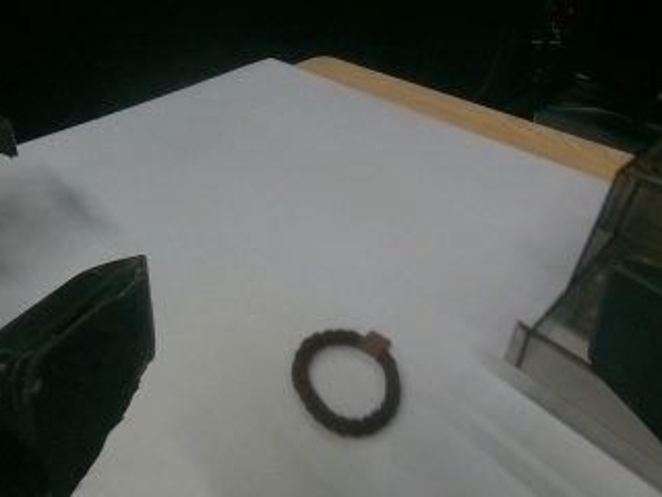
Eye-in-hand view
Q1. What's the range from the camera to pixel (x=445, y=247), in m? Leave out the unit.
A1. 0.323

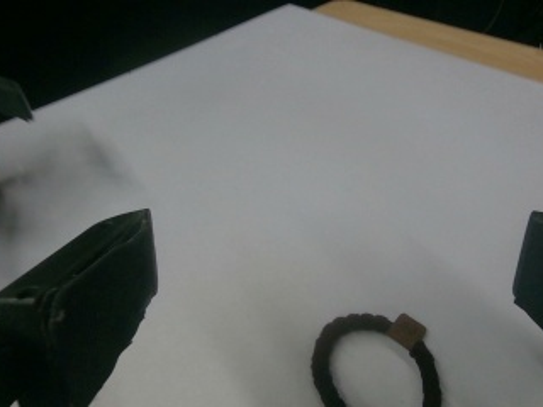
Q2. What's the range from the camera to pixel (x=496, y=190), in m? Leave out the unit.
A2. 0.233

